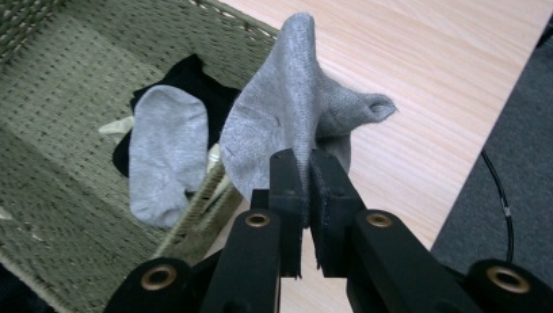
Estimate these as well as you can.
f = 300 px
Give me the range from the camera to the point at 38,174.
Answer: 13.8 in
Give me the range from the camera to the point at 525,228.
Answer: 36.6 in
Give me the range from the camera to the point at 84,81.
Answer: 14.9 in
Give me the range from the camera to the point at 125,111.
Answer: 14.2 in
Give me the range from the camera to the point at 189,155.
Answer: 12.1 in
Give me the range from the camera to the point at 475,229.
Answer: 37.4 in
